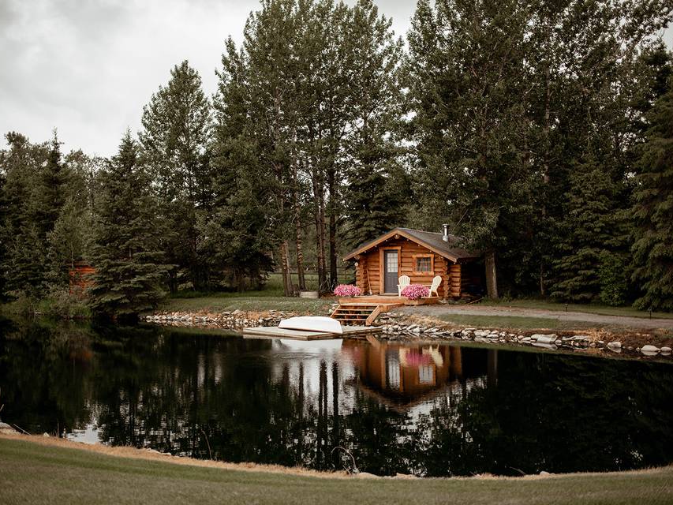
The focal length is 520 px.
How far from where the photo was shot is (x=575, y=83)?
27.0 metres

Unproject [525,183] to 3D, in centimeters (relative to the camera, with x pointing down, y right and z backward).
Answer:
(-326, 891, -2447)

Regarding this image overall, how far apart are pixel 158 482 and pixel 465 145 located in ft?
74.3

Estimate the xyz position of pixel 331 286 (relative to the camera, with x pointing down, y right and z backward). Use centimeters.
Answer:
(219, -30, -3297)

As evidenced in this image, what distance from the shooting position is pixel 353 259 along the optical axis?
2980 centimetres

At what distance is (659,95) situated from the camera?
76.8ft

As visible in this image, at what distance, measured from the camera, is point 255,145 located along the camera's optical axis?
3008 cm

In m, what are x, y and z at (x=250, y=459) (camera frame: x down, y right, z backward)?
(3.28, -1.36, -8.17)

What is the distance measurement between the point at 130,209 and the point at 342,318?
1448cm

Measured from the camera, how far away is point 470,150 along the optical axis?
2526 cm

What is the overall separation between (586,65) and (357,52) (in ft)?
42.8

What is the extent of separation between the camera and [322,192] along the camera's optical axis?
33.0 m

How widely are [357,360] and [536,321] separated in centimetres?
806

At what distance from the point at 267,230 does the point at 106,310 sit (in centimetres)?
1034

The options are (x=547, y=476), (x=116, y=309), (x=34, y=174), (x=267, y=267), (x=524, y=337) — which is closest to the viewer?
(x=547, y=476)

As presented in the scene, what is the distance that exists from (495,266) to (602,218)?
6678 mm

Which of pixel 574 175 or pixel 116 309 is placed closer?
pixel 574 175

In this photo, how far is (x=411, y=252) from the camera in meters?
28.2

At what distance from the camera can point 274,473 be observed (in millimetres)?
6622

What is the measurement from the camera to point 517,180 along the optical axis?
25832mm

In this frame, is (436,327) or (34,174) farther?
(34,174)

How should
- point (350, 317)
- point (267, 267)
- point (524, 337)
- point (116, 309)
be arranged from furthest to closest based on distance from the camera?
1. point (267, 267)
2. point (116, 309)
3. point (350, 317)
4. point (524, 337)

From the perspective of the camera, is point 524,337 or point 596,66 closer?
point 524,337
